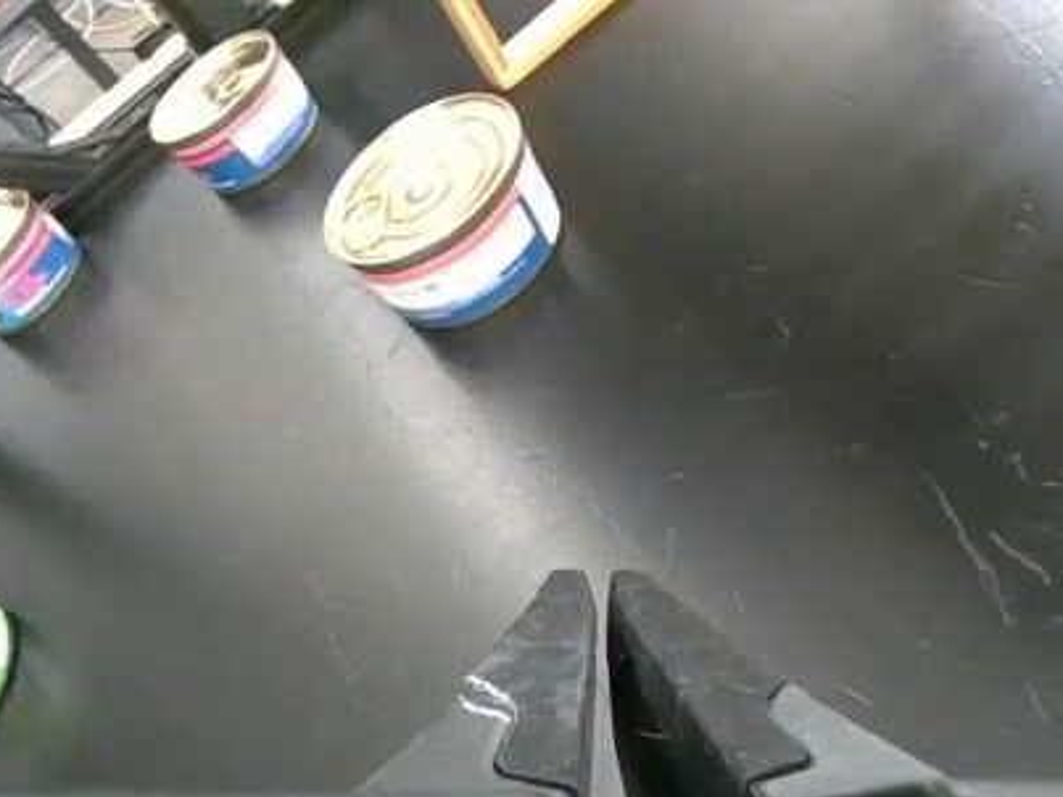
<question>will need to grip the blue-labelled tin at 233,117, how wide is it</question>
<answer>Just about 7.8 centimeters.</answer>
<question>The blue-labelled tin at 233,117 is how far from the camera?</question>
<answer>It's roughly 45.7 centimeters from the lens.</answer>
